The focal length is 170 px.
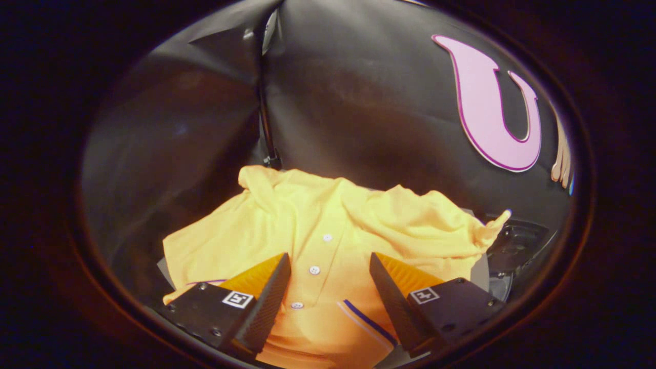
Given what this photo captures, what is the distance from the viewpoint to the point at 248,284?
0.084 m

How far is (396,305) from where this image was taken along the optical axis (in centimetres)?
7.0

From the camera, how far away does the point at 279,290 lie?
9.8cm

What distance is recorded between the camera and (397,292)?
75 millimetres

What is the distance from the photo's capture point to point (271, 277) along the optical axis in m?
0.099

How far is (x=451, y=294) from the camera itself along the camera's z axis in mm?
53

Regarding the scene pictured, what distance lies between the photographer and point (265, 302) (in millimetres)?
69
